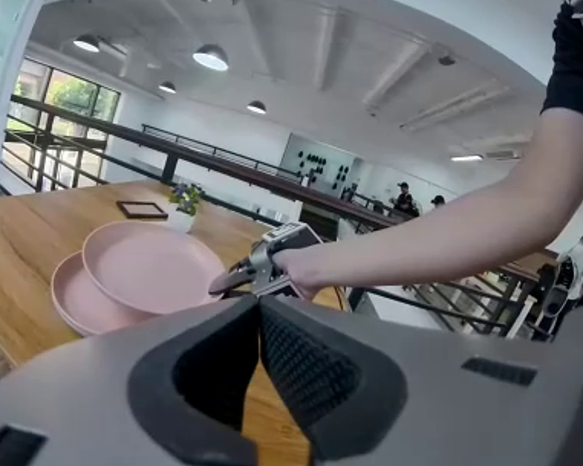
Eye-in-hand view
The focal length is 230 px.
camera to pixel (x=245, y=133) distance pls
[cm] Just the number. 573.5
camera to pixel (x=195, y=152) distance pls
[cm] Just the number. 115.2
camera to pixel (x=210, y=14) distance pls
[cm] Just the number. 268.0
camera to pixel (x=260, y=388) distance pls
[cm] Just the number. 33.5
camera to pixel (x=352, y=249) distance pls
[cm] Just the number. 29.5
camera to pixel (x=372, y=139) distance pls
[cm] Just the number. 565.2
